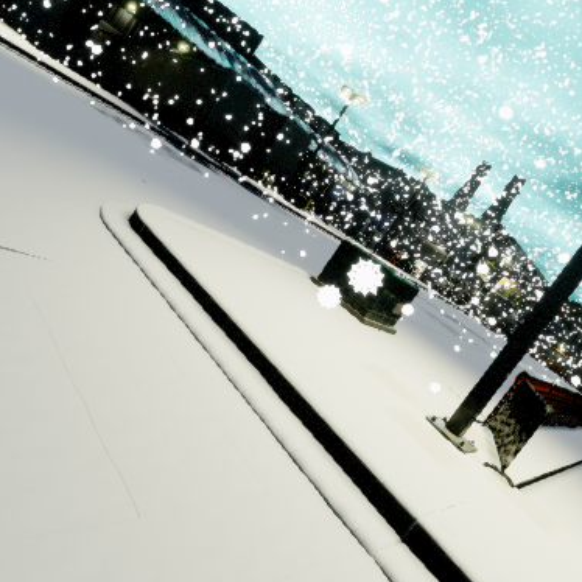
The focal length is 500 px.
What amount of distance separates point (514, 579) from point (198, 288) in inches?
138

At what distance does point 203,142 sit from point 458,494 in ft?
135

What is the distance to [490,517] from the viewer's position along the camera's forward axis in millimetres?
4644

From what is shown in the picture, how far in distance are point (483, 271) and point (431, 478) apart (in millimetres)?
2455

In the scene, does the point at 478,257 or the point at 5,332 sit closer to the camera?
the point at 5,332

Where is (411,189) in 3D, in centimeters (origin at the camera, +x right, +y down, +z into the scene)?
(1563, -1385, 6595)

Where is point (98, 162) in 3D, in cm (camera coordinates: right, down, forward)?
(-367, -247, 894)

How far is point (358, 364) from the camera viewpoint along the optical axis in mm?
6509

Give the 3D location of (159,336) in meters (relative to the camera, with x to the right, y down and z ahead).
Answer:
(-1.12, 0.36, 4.18)

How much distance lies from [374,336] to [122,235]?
16.3 ft

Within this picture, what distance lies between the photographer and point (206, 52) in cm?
3096

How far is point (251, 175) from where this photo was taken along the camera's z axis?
4201cm

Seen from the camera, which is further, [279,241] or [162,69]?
[162,69]

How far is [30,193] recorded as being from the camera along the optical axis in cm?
515

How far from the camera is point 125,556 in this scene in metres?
2.22

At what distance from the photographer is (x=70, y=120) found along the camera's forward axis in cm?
1126

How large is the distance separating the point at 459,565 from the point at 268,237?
458 inches

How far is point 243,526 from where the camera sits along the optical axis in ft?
9.43

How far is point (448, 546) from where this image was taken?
3.62 metres

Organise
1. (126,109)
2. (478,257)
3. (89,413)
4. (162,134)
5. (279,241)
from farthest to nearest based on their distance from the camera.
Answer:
1. (478,257)
2. (162,134)
3. (126,109)
4. (279,241)
5. (89,413)

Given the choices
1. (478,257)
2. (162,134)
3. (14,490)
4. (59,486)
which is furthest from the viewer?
(478,257)

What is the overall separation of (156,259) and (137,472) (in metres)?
3.39

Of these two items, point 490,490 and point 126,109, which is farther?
point 126,109
